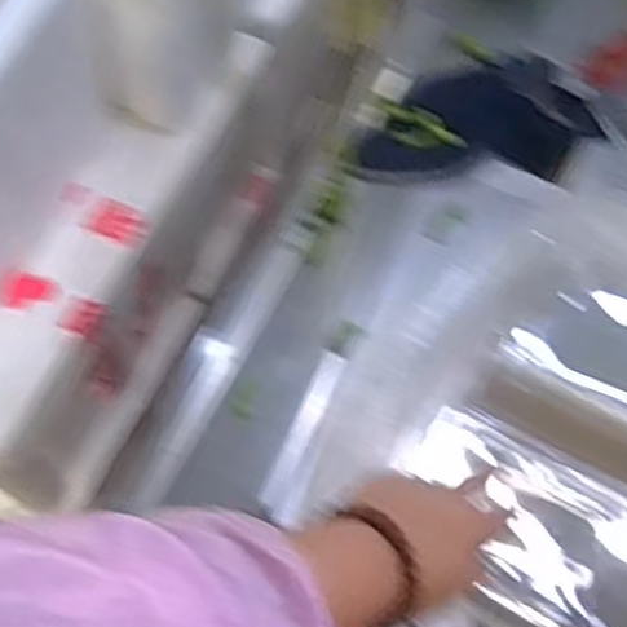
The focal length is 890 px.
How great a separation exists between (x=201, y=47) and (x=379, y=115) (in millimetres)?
227

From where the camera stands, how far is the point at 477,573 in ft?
1.901

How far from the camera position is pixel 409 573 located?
47.1 cm

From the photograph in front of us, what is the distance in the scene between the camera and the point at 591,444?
2.129 feet

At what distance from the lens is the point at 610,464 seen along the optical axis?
2.109 ft

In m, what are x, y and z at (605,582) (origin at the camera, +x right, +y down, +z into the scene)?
(0.209, 0.193, 0.633)

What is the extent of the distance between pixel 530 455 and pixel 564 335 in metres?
0.117

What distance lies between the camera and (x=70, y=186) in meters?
0.845

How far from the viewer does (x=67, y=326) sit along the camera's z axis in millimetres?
798

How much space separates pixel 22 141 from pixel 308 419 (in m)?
0.323

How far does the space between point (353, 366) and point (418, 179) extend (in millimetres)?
163

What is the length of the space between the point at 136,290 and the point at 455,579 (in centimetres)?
51.0

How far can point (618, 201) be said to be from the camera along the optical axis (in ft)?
2.323

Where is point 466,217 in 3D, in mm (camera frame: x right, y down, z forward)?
(123, -76, 724)

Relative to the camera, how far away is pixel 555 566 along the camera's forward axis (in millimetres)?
566

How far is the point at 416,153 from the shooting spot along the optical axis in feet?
2.450

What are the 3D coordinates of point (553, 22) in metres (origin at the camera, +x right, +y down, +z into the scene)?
(0.228, -0.274, 0.857)
